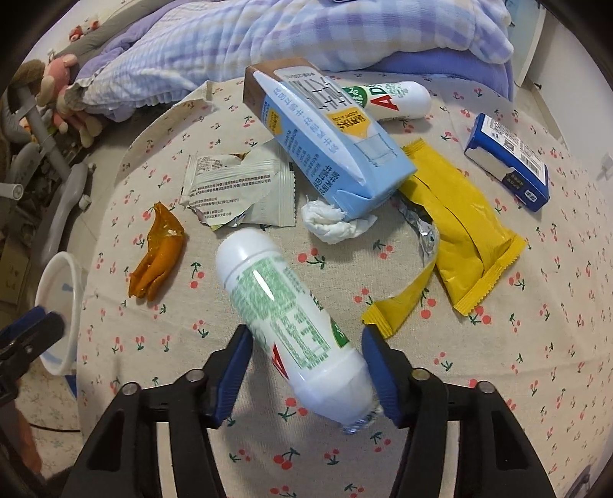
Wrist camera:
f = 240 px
[INFO] nearest pick (point x=379, y=372, point x=268, y=93): Point x=379, y=372
[INFO] measured depth of point x=494, y=354: 4.4 inches
[INFO] measured depth of point x=423, y=145: 6.1 inches
[INFO] straight-line distance point x=448, y=448 to point x=494, y=354: 2.7 inches
[INFO] camera range to point x=226, y=454: 4.4 inches
[INFO] point x=452, y=201 camera depth: 4.9 inches
[INFO] point x=379, y=372 distance from point x=423, y=145: 6.6 inches
